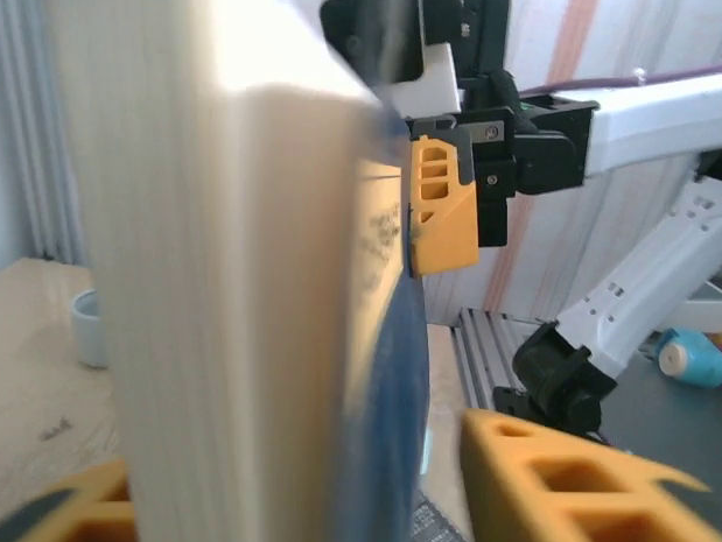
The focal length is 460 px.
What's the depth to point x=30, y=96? 67.9 cm
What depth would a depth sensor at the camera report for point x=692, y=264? 39.4 cm
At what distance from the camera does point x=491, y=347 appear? 71.2 cm
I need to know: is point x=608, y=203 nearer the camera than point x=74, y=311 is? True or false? false
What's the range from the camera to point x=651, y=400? 64.2 cm
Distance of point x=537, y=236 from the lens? 74.2 cm
